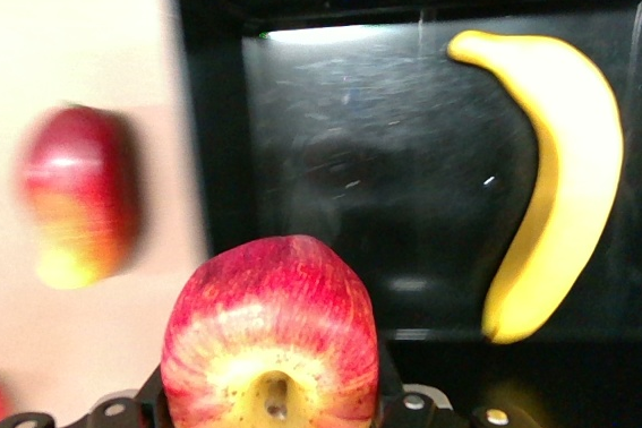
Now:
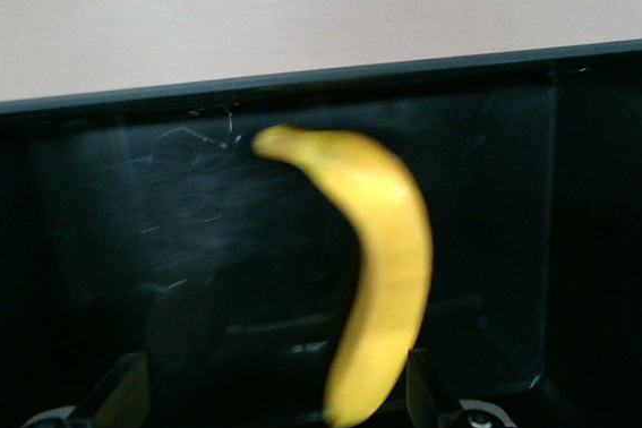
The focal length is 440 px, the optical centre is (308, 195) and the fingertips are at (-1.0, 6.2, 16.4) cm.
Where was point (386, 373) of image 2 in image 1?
[558, 284]
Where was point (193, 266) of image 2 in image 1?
[365, 170]
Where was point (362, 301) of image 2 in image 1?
[537, 210]
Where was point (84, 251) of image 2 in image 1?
[272, 145]
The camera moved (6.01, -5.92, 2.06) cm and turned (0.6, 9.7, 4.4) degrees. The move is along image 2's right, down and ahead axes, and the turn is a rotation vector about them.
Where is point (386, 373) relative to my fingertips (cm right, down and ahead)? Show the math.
Same point in image 1: (558, 284)
Lens distortion: small
With the camera's turn undone = (558, 284) rotated by (-0.6, -9.7, -4.4) degrees = (473, 267)
Parallax in y = 267 - 373 = -106 px
Pixels from centre = 267 - 195 = 72 px
Depth = (focal length · move down - pixels from centre · move ahead) / parallax = (440 · (-5.92) - 72 · 2.06) / (-106) = (-2604.8 - 148.32) / (-106) = -2753.12 / (-106) = 26.0 cm
Right of the camera = (x - centre x) · depth / focal length = (386 - 308) · 26.0 / 440 = 4.6 cm
Down from the camera = (y - centre y) · depth / focal length = (373 - 195) · 26.0 / 440 = 10.5 cm
Offset = (right, down, depth) - fingertips = (4.6, 10.5, 26.0) - (-1.0, 6.2, 16.4) = (5.6, 4.3, 9.6) cm
Between the fingers? no
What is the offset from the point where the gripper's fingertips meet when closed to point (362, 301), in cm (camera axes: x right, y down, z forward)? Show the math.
Same point in image 1: (537, 210)
Lens distortion: small
With the camera's turn undone = (537, 210) rotated by (-0.6, -9.7, -4.4) degrees = (450, 200)
Parallax in y = 200 - 301 = -101 px
Pixels from centre = 200 - 195 = 5 px
Depth = (focal length · move down - pixels from centre · move ahead) / parallax = (440 · (-5.92) - 5 · 2.06) / (-101) = (-2604.8 - 10.3) / (-101) = -2615.1 / (-101) = 25.9 cm
Right of the camera = (x - centre x) · depth / focal length = (362 - 308) · 25.9 / 440 = 3.2 cm
Down from the camera = (y - centre y) · depth / focal length = (301 - 195) · 25.9 / 440 = 6.2 cm
Offset = (right, down, depth) - fingertips = (3.2, 6.2, 25.9) - (-1.0, 6.2, 16.4) = (4.2, 0.0, 9.5) cm
Between the fingers? no
